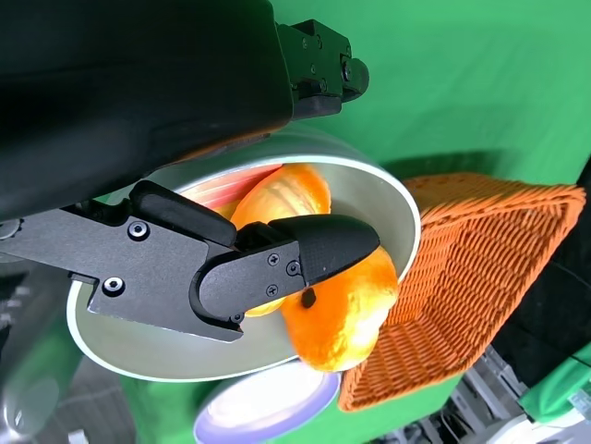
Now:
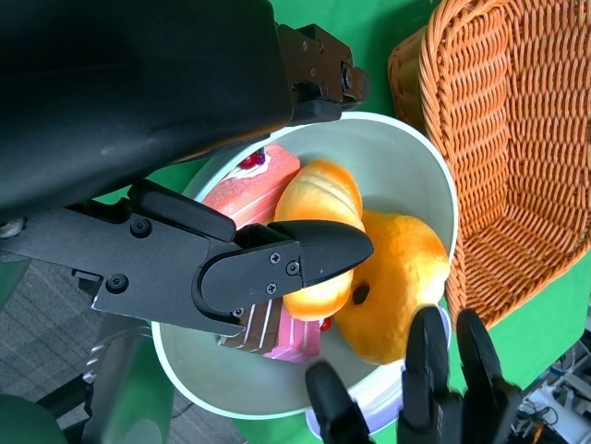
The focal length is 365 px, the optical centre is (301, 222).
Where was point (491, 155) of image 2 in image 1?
[424, 278]
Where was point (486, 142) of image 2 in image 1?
[424, 268]
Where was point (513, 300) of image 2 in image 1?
[392, 392]
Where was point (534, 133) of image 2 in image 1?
[461, 276]
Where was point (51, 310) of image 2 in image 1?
out of view
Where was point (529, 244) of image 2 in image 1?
[423, 351]
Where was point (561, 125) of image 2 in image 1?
[481, 282]
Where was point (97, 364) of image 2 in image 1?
[19, 309]
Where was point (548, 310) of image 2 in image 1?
hidden
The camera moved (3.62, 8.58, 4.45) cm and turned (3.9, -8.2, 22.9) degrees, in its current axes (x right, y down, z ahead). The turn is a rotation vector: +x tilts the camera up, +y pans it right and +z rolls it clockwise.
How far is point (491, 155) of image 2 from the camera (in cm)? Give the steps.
In image 1: (424, 278)
Lens distortion: small
Corrected for the turn = (424, 278) rotated by (-3.9, 8.2, -22.9) degrees = (504, 240)
Parallax in y = 240 - 155 = 85 px
Pixels from centre = 240 - 222 = 18 px
Depth = (focal length · move down - pixels from centre · move ahead) / parallax = (365 · 8.58 - 18 · 4.45) / 85 = (3131.7 - 80.1) / 85 = 3051.6 / 85 = 35.9 cm
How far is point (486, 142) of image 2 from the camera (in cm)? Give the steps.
In image 1: (424, 268)
Lens distortion: small
Corrected for the turn = (424, 268) rotated by (-3.9, 8.2, -22.9) degrees = (499, 230)
Parallax in y = 230 - 142 = 88 px
Pixels from centre = 230 - 222 = 8 px
Depth = (focal length · move down - pixels from centre · move ahead) / parallax = (365 · 8.58 - 8 · 4.45) / 88 = (3131.7 - 35.6) / 88 = 3096.1 / 88 = 35.2 cm
